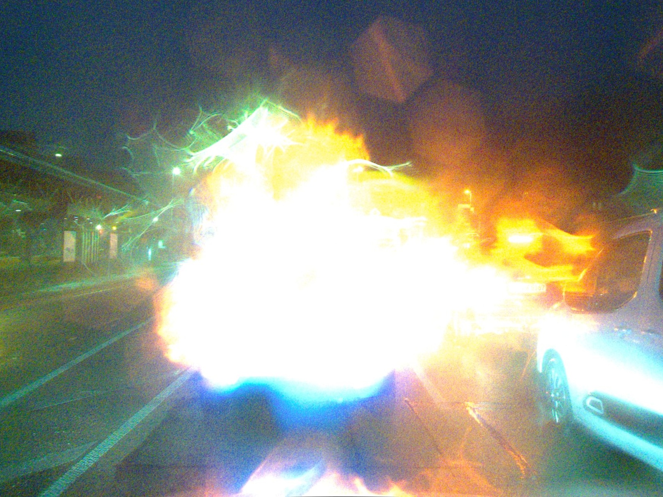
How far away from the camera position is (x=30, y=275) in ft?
71.7

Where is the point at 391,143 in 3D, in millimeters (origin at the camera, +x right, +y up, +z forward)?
(4450, 7398, 49517)

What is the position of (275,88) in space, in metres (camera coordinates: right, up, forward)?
(-0.46, 1.26, 5.51)

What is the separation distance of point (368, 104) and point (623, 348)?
45708mm

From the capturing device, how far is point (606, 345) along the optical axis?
4.67 metres

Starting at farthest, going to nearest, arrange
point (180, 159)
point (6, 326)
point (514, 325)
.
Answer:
point (180, 159)
point (6, 326)
point (514, 325)

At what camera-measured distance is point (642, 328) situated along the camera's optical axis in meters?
4.16

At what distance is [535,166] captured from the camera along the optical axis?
123 feet

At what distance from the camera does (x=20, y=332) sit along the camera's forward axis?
11898mm

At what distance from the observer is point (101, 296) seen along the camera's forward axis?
2040 centimetres

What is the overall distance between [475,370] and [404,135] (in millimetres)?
42025

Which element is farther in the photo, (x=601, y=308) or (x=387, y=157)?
(x=387, y=157)

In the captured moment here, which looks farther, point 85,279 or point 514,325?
point 85,279

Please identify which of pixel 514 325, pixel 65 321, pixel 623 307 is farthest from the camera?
pixel 65 321

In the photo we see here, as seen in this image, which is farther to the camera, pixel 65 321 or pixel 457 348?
pixel 65 321

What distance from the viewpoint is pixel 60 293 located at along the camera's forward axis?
20.1 metres

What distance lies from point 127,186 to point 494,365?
57.4m

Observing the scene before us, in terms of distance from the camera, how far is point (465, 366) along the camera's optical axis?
8785mm

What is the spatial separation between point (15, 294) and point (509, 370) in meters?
15.9

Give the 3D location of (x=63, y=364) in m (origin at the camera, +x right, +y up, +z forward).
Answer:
(-3.37, -1.39, 8.48)

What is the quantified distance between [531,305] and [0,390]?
6.90 m

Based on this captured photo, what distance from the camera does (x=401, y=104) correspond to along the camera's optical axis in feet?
161

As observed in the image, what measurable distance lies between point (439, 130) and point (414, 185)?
426cm
